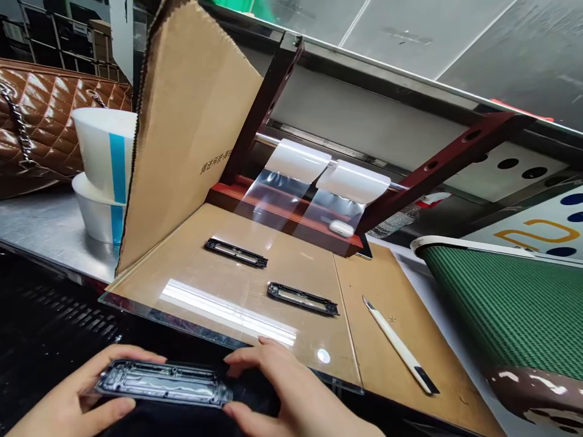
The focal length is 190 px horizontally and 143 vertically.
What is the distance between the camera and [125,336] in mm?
413

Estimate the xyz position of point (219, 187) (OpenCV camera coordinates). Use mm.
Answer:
(-174, -100, 429)

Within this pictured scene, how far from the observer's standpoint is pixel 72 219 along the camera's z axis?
235 millimetres

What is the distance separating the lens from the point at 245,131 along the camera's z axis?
1.208ft

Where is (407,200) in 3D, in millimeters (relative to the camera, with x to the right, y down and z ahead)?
(228, -52, 467)

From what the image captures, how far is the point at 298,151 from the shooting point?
1.276 feet

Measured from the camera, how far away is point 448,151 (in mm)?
422

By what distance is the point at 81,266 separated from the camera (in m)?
0.195

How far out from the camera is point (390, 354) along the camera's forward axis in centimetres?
34.1

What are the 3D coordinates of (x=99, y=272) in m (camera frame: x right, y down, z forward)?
(-0.257, 0.100, 0.200)

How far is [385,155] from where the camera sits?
579mm

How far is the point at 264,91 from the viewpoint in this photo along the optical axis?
1.054 ft
